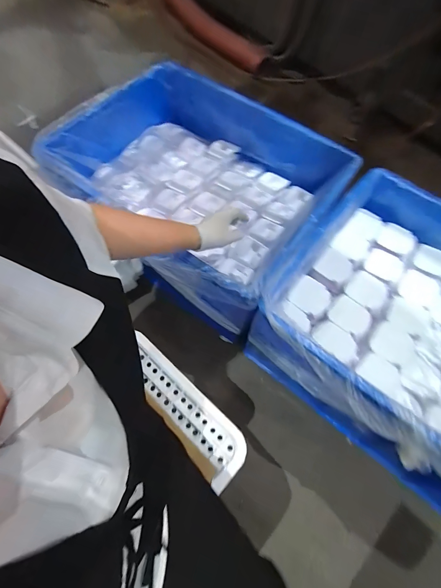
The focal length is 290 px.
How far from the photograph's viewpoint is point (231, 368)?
91.7cm

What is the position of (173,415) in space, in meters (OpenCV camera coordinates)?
(-0.094, 0.242, 0.582)

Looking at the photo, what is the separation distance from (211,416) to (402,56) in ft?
6.094

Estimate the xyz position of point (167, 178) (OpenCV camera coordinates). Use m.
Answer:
(-0.170, -0.368, 0.935)

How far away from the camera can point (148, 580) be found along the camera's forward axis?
13.56 inches

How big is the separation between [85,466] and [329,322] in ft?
1.963

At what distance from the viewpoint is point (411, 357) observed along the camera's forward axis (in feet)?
2.146

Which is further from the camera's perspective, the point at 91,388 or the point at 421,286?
the point at 421,286

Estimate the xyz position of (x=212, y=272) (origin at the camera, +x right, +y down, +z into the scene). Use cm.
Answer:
(-1.8, -4.7, 62.9)

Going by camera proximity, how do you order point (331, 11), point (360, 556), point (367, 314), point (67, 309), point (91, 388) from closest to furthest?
point (67, 309), point (91, 388), point (367, 314), point (360, 556), point (331, 11)

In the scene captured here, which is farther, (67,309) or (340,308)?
(340,308)

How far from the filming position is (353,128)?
1.333m

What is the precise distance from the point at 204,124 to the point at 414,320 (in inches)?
34.99

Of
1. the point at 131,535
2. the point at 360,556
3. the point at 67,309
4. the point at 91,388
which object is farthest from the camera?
the point at 360,556

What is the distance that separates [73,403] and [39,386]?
5.1cm

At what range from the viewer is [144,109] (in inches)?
39.79

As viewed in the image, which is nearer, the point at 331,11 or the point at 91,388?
the point at 91,388

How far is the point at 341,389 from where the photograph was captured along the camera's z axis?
0.539 m

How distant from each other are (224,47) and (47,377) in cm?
184.0

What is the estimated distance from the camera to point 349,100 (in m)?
1.399

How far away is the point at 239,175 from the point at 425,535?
3.603 ft

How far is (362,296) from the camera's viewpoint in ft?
2.413

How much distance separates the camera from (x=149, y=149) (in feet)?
3.235
